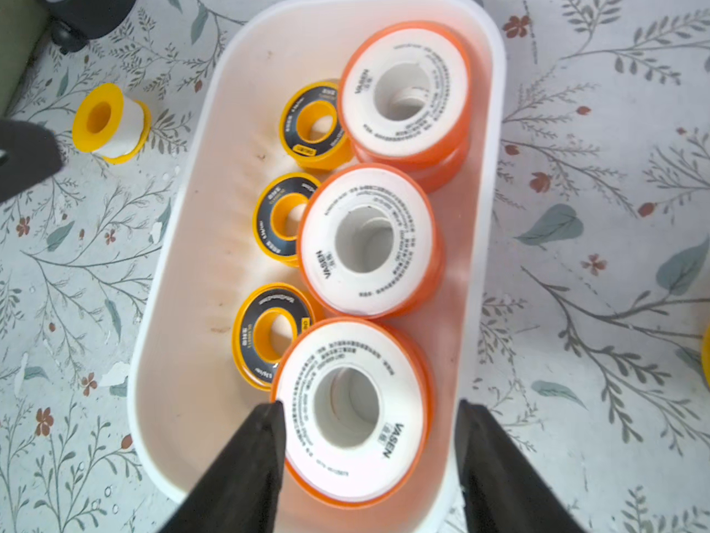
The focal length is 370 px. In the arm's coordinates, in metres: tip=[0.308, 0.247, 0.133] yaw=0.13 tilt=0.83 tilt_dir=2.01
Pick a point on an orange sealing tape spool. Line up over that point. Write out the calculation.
Orange sealing tape spool: at (378, 380)
Where the gripper would land: (420, 396)
Offset right in the image ≈ -0.017 m
Offset up in the image ≈ 0.005 m
Image right, in the arm's axes = (cos(yaw), sin(yaw)) = (cos(0.13), sin(0.13)) = (0.992, 0.130)
Image up, in the arm's axes = (-sin(yaw), cos(yaw)) = (-0.130, 0.992)
Move = offset right · image right + offset up · image up = -0.017 · (0.992, 0.130) + 0.005 · (-0.130, 0.992) = (-0.018, 0.003) m
New position = tip + move = (0.308, 0.247) + (-0.018, 0.003) = (0.290, 0.250) m
Distance to move = √((-0.018)² + 0.003²) = 0.018 m
Lined up already (within 0.02 m)? 0.018 < 0.02, so yes
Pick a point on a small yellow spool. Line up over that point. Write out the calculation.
Small yellow spool: at (113, 118)
Where the gripper would land: (420, 396)
Offset right in the image ≈ -0.250 m
Offset up in the image ≈ 0.180 m
Image right, in the arm's axes = (cos(yaw), sin(yaw)) = (cos(0.13), sin(0.13)) = (0.992, 0.130)
Image up, in the arm's axes = (-sin(yaw), cos(yaw)) = (-0.130, 0.992)
Move = offset right · image right + offset up · image up = -0.250 · (0.992, 0.130) + 0.180 · (-0.130, 0.992) = (-0.271, 0.146) m
New position = tip + move = (0.308, 0.247) + (-0.271, 0.146) = (0.037, 0.393) m
Distance to move = √((-0.271)² + 0.146²) = 0.308 m
Lined up already (within 0.02 m)? 0.308 ≥ 0.02, so no
